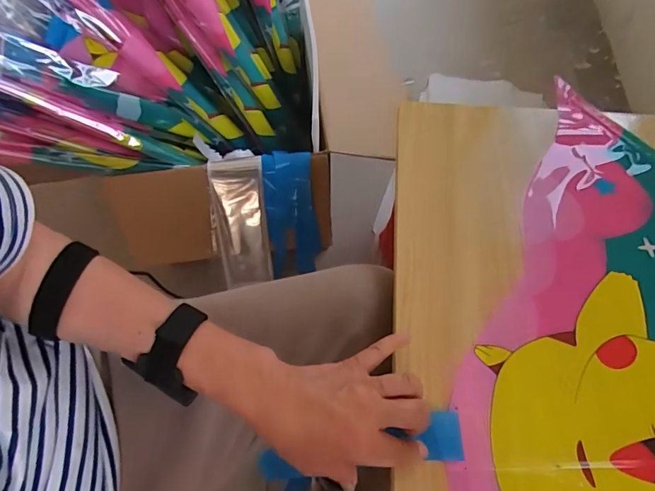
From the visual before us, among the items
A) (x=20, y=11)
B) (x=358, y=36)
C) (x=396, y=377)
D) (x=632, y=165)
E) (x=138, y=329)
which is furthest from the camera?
(x=358, y=36)

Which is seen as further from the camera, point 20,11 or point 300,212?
point 300,212

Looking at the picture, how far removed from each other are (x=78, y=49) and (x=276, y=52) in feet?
1.19

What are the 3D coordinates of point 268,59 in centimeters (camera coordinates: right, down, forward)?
(-12.3, -38.5, 87.7)

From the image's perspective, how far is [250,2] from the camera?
0.77 meters

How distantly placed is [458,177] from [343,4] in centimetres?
71.6

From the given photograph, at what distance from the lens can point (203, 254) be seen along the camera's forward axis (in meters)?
0.82

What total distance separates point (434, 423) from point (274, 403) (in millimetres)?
182

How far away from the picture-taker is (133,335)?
0.31 metres

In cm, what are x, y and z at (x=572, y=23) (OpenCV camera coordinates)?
(77.9, -70.5, 134.2)

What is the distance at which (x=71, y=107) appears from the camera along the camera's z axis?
0.63 m

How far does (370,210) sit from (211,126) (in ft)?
1.41

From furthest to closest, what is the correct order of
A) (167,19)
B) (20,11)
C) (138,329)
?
1. (167,19)
2. (20,11)
3. (138,329)

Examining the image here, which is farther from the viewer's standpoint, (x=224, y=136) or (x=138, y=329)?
(x=224, y=136)

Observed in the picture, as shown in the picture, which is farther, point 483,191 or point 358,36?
point 358,36

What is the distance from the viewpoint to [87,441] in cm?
32.8

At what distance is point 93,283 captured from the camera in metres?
0.32

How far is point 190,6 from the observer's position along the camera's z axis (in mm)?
671

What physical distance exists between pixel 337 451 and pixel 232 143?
26.03 inches

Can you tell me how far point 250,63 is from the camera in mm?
799

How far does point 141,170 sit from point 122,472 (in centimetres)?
50.1

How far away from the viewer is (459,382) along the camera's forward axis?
15.86 inches

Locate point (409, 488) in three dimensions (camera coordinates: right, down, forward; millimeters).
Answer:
(70, 209, 364)
